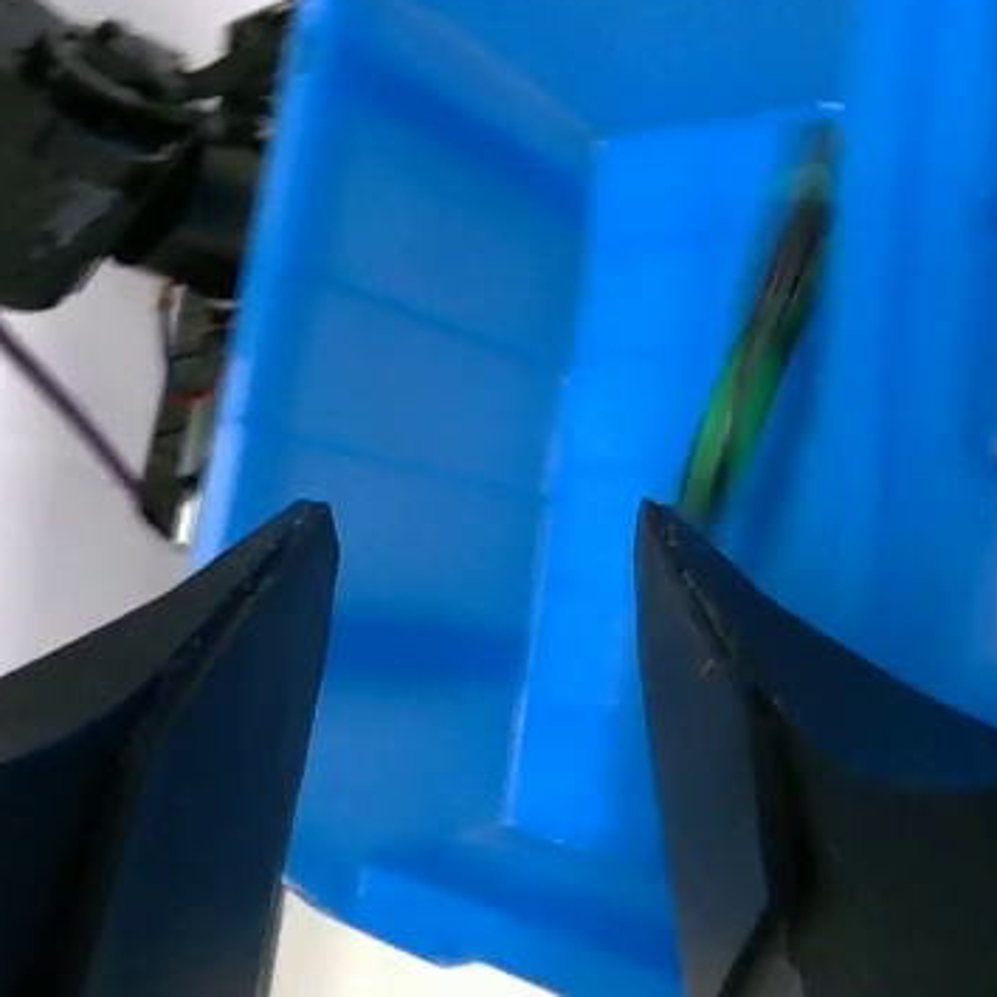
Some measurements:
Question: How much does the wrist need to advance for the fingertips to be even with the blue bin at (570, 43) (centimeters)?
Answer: About 16.5 centimeters.

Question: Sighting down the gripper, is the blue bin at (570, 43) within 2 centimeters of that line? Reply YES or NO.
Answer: NO.

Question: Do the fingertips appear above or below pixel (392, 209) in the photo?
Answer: Below.

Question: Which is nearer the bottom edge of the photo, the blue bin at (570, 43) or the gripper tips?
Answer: The gripper tips.

